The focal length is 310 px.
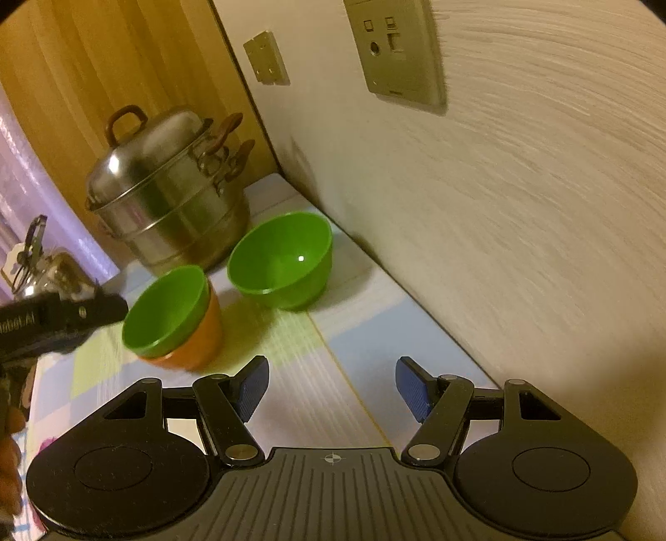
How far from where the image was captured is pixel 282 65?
1.117 feet

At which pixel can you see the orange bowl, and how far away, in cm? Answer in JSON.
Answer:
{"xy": [200, 337], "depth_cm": 35.1}

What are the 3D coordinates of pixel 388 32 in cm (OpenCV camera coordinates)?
(3.6, -16.2, 14.5)

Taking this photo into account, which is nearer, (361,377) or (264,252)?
(361,377)

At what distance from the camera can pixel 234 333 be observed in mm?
428

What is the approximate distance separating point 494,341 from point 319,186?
1.293 feet

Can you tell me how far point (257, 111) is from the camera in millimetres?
627

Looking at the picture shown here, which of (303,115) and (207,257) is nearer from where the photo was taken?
(303,115)

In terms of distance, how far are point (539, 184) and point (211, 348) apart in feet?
1.274

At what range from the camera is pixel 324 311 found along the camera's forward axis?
1.338ft

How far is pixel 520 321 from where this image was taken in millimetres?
203

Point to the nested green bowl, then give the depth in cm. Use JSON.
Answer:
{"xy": [167, 308], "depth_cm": 42.7}

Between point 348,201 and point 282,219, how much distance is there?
9.8cm

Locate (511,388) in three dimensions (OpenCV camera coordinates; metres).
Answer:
(0.055, 0.031, 0.080)

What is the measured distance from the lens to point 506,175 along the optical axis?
0.148m

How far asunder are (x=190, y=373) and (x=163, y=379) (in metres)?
0.054

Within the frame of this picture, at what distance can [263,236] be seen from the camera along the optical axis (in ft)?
1.465

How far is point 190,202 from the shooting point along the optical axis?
445mm

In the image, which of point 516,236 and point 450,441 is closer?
point 450,441

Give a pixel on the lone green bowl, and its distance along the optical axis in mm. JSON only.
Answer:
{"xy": [283, 258], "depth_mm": 459}
